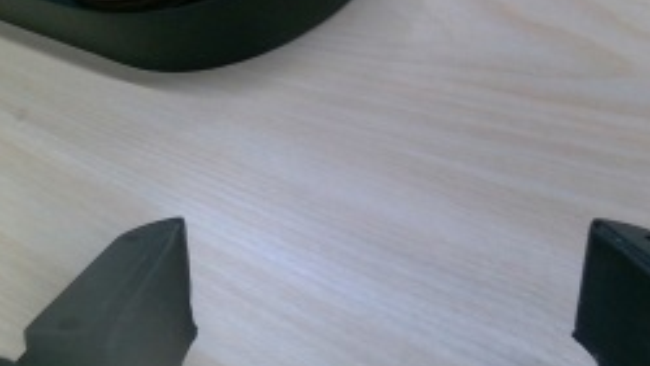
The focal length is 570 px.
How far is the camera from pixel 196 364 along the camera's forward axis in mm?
157

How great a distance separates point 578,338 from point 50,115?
205mm

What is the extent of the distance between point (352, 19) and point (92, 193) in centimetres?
11.2

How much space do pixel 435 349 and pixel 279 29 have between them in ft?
0.41

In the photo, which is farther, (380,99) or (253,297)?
(380,99)

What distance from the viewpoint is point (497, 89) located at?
7.08 inches

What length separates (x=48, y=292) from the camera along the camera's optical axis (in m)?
0.18

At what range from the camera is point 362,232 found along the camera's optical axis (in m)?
0.17

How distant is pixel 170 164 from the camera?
0.20m

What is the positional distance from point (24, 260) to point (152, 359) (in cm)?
13.5

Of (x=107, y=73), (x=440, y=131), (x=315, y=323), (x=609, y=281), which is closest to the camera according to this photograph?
(x=609, y=281)

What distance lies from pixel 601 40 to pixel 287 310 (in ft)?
0.42

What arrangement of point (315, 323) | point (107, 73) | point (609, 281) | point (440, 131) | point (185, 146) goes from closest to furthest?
point (609, 281)
point (315, 323)
point (440, 131)
point (185, 146)
point (107, 73)

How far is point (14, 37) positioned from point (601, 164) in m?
0.25

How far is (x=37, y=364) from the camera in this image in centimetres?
6.5

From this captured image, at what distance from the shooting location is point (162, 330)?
0.09 metres

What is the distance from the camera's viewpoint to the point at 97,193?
0.20 meters

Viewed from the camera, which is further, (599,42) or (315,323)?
(599,42)

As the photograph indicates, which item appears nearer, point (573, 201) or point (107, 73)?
point (573, 201)

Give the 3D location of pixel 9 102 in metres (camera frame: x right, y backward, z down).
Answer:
(-0.130, -0.236, -0.033)

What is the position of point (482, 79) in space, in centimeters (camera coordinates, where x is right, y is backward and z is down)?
(5.1, -18.4, -3.3)

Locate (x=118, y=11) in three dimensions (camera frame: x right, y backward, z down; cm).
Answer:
(-7.6, -21.2, -6.3)

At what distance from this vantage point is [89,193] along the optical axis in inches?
7.84
